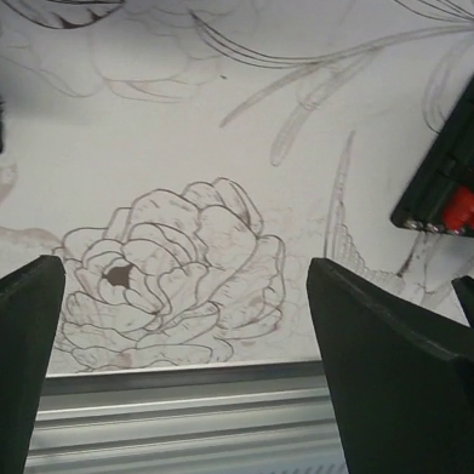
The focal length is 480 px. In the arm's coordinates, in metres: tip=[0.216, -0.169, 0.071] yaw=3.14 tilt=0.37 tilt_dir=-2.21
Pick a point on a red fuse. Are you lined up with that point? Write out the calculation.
Red fuse: at (462, 206)
Where the gripper would land: (139, 167)
Gap right in the image ≈ 0.151 m
Gap up in the image ≈ -0.026 m
Image right, in the arm's axes = (cos(yaw), sin(yaw)) = (cos(3.14), sin(3.14)) = (-1.000, 0.002)
Image up, in the arm's axes = (-sin(yaw), cos(yaw)) = (-0.002, -1.000)
Move = gap right × image right + gap up × image up = 0.151 × (-1.000, 0.002) + (-0.026) × (-0.002, -1.000) = (-0.151, 0.026) m
Target = tip + move = (0.216, -0.169) + (-0.151, 0.026) = (0.065, -0.143) m
Distance to move = √((-0.151)² + 0.026²) = 0.153 m
Lined up (within 0.02 m)? 0.153 ≥ 0.02, so no
